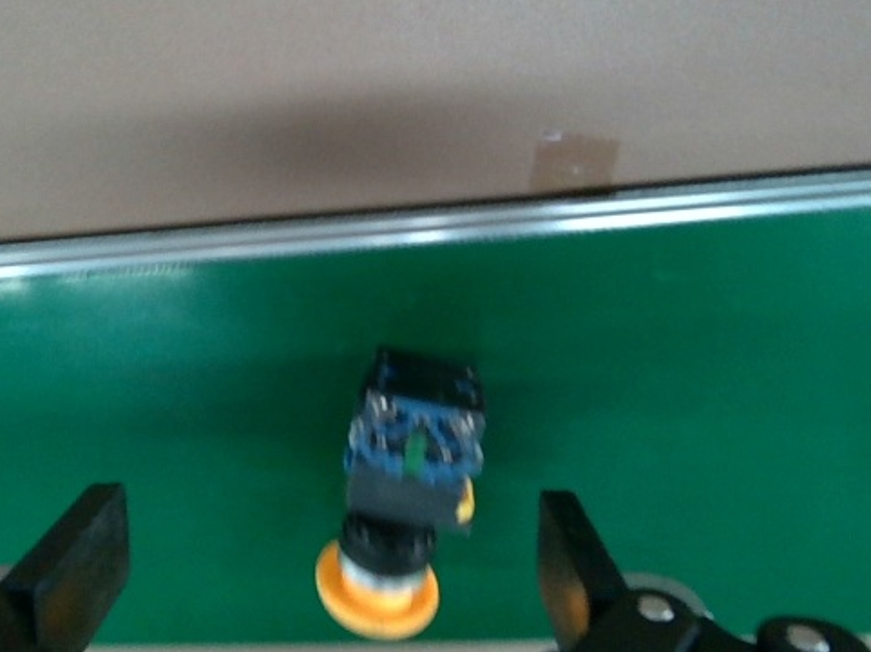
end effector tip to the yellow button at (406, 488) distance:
0.028 m
